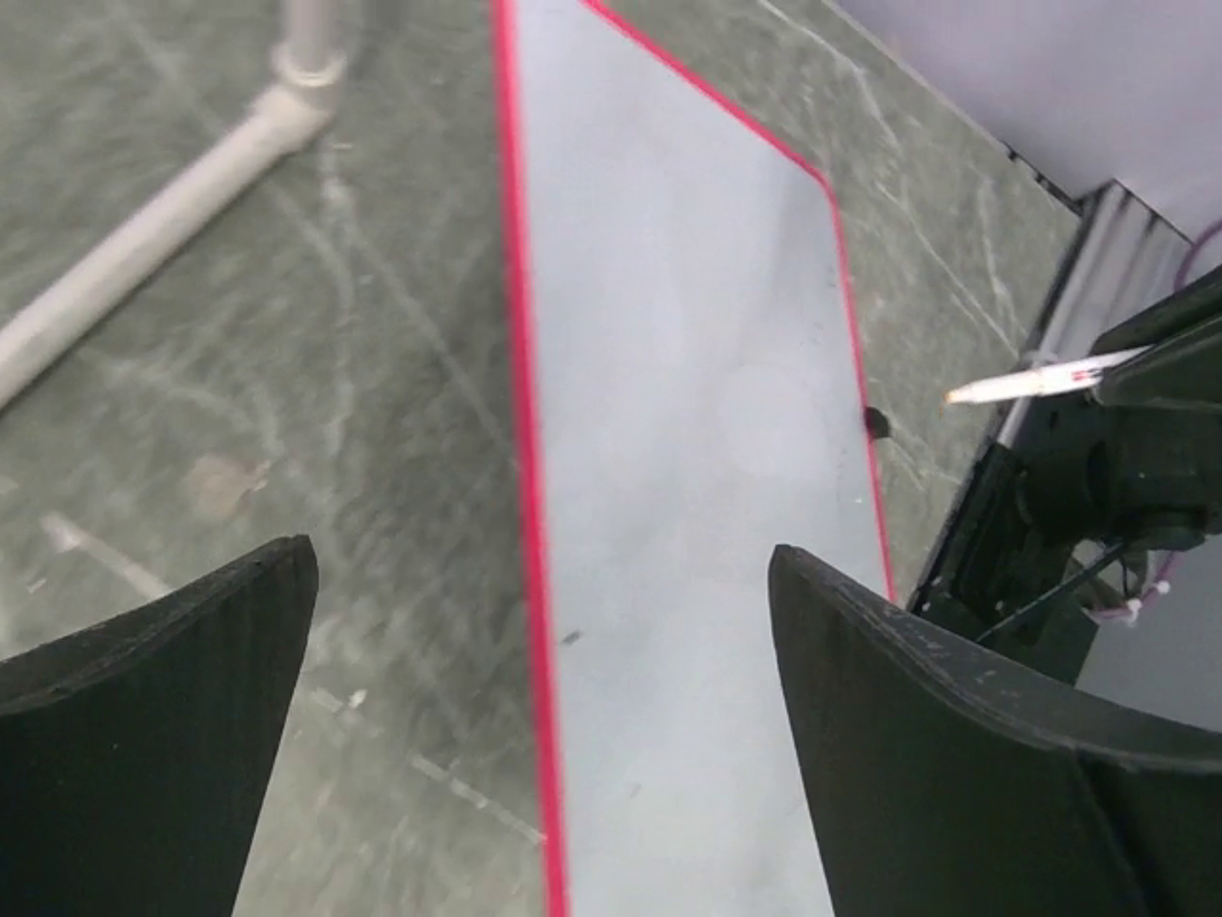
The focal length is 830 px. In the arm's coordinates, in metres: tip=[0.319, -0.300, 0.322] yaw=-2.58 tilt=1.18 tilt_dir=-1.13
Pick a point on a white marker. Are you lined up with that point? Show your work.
White marker: at (1068, 377)
Going straight down, the gripper lands at: (400, 647)
Error right in the image ≈ 0.193 m
Error up in the image ≈ 0.079 m
Image right, in the arm's axes = (cos(yaw), sin(yaw)) = (cos(-2.58), sin(-2.58)) = (-0.846, -0.533)
Image up, in the arm's axes = (-sin(yaw), cos(yaw)) = (0.533, -0.846)
Move = error right × image right + error up × image up = 0.193 × (-0.846, -0.533) + 0.079 × (0.533, -0.846) = (-0.121, -0.170) m
Goal = tip + move = (0.319, -0.300) + (-0.121, -0.170) = (0.198, -0.470) m
Distance to move = √((-0.121)² + (-0.170)²) = 0.209 m
Lined up (within 0.02 m)? 0.209 ≥ 0.02, so no
